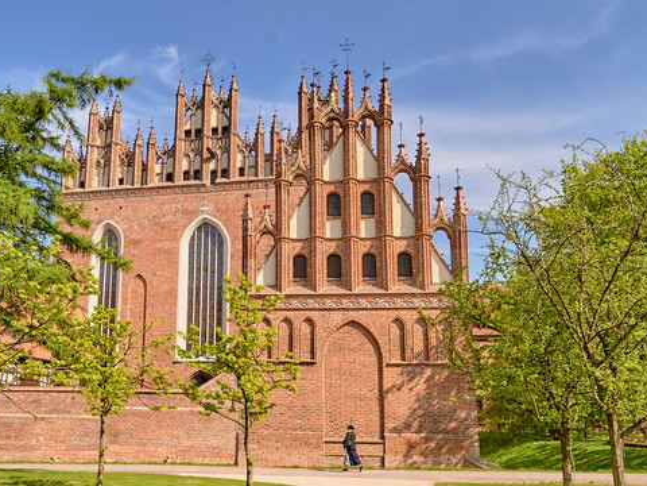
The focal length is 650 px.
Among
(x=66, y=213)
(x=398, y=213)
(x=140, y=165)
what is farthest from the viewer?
(x=140, y=165)

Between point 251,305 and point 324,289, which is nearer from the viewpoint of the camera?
point 251,305

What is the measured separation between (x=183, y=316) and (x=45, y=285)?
51.3ft

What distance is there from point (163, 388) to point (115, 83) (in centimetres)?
1089

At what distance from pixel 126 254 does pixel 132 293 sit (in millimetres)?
2143

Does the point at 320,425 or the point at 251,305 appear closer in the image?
the point at 251,305

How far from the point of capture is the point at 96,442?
23.1 m

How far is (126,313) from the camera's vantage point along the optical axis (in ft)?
108

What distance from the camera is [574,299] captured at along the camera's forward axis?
11410 mm

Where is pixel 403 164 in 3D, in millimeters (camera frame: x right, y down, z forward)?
(3032, -3033, 25625)

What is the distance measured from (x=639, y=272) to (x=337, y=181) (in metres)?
14.4

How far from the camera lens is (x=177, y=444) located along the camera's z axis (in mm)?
22889

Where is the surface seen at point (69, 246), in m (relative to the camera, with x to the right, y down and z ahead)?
(-8.81, 0.12, 21.89)

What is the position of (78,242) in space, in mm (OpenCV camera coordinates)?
(-8367, -25, 21621)

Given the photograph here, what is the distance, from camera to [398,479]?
18.6m

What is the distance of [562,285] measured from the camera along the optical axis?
12697mm

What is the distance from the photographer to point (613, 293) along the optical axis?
12.4 m

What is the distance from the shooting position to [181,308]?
3295cm

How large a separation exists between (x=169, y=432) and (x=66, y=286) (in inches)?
418

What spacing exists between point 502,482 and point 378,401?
634cm

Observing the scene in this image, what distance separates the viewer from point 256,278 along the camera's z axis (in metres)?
24.6

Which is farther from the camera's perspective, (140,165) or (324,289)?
(140,165)

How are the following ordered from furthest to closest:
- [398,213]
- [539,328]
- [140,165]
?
[140,165], [398,213], [539,328]
